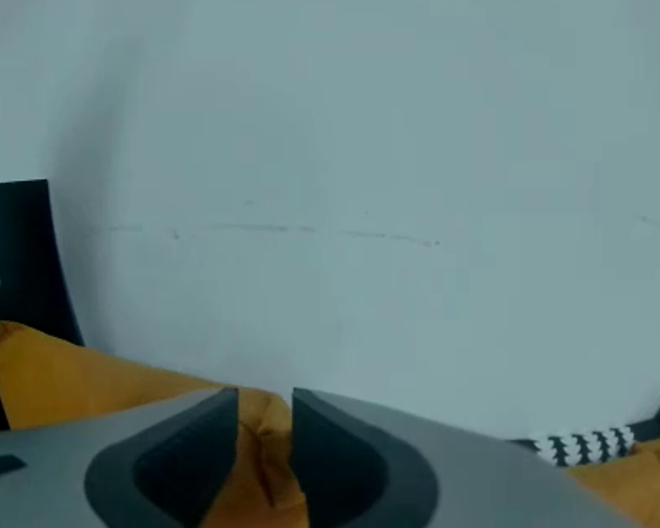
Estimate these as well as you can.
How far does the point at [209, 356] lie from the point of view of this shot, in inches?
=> 13.5 inches.
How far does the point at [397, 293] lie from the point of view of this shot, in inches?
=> 11.7 inches.
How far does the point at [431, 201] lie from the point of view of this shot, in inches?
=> 10.5 inches.
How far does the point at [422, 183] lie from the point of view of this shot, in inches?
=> 10.4 inches.
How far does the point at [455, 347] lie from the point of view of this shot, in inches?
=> 12.2 inches.
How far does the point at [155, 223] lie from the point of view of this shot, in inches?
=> 11.5 inches.
